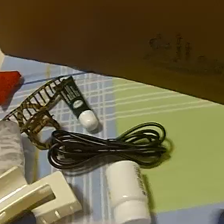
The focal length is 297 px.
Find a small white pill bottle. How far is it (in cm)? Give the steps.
Pixel: (129, 196)
Endpoints: (109, 200), (147, 192)
Span in pixels = sqrt((147 - 109)**2 + (200 - 192)**2) = 39 px
Physical span ~ 2.7 cm
Distance from the camera = focal length * physical span / span in pixels = 297 * 2.7 / 39 = 20.6 cm
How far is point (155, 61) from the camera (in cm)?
26.3
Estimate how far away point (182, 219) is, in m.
0.212
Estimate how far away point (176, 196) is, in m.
0.224
